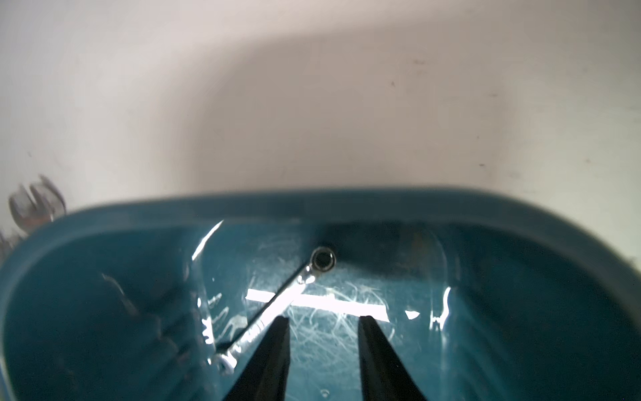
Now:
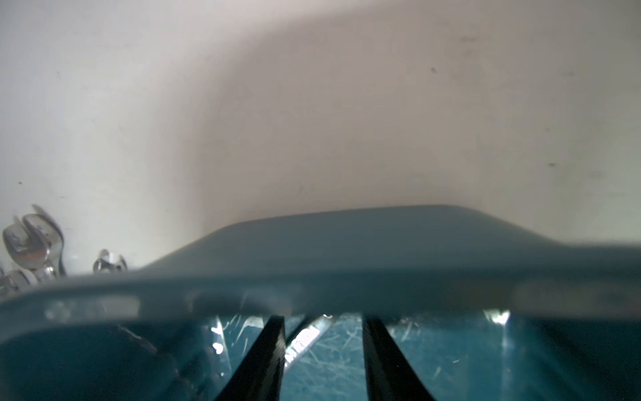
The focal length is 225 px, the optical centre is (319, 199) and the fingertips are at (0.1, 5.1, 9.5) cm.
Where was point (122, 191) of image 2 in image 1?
[124, 167]
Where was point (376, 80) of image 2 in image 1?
[347, 89]
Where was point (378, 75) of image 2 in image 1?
[349, 84]
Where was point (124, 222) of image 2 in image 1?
[124, 194]
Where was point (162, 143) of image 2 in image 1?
[164, 126]
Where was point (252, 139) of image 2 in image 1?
[243, 128]
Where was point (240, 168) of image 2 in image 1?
[231, 152]
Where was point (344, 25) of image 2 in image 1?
[323, 43]
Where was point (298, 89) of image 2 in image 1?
[284, 90]
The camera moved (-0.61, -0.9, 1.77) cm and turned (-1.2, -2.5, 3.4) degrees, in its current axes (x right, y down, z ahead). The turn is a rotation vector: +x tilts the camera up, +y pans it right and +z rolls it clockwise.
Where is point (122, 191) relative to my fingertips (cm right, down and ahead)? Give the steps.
Same point in image 1: (124, 167)
Lens distortion: small
Corrected for the turn = (124, 167) rotated by (1.2, 2.5, -3.4) degrees = (138, 174)
Parallax in y = 174 - 191 = -17 px
Pixels from centre = 174 - 199 = -25 px
Depth = (focal length * move down - pixels from centre * move ahead) / parallax = (225 * (-0.9) - (-25) * 1.77) / (-17) = (-202.5 - (-44.25)) / (-17) = -158.25 / (-17) = 9.3 cm
Right of the camera = (x - centre x) * depth / focal length = (122 - 319) * 9.3 / 225 = -8.1 cm
Down from the camera = (y - centre y) * depth / focal length = (191 - 199) * 9.3 / 225 = -0.3 cm
From the fingertips = (right, down, depth) - fingertips = (-8.1, -0.3, 9.3) - (0.1, 5.1, 9.5) = (-8.2, -5.4, -0.2) cm
Between the fingers? no
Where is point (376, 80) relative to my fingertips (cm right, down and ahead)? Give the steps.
Same point in image 1: (347, 89)
Lens distortion: small
Corrected for the turn = (347, 89) rotated by (1.2, 2.5, -3.4) degrees = (351, 81)
Parallax in x = 351 - 376 = -25 px
Pixels from centre = 351 - 319 = 32 px
Depth = (focal length * move right - pixels from centre * move ahead) / parallax = (225 * (-0.61) - 32 * 1.77) / (-25) = (-137.25 - 56.64) / (-25) = -193.89 / (-25) = 7.8 cm
Right of the camera: about 2.0 cm
Down from the camera: about -3.8 cm
From the fingertips = (right, down, depth) - fingertips = (2.0, -3.8, 7.8) - (0.1, 5.1, 9.5) = (1.9, -8.9, -1.7) cm
Between the fingers? no
